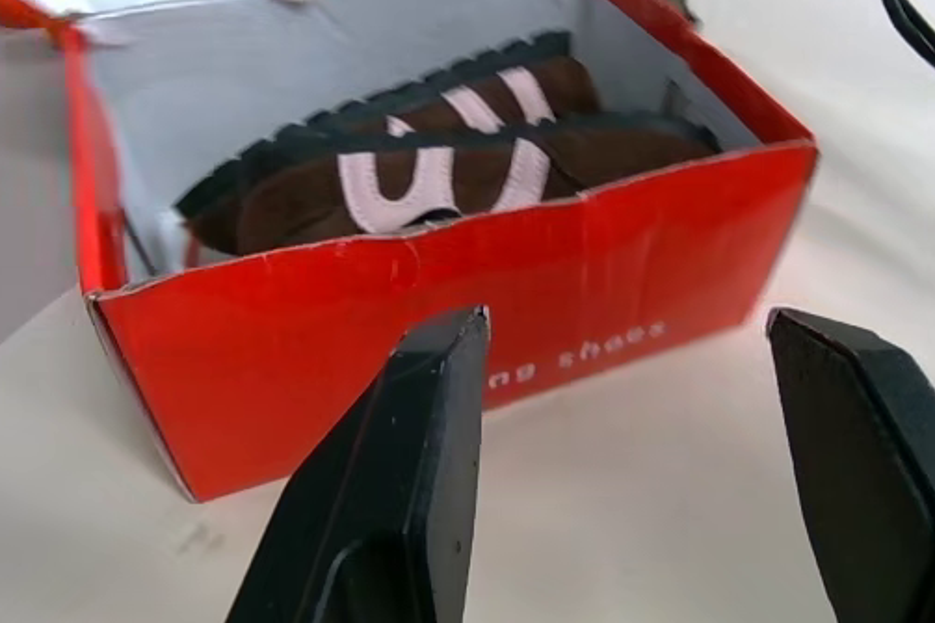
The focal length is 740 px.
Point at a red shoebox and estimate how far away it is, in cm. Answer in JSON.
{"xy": [246, 356], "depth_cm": 17.9}
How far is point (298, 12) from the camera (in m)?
0.254
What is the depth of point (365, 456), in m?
0.066
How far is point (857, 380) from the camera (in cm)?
7.4
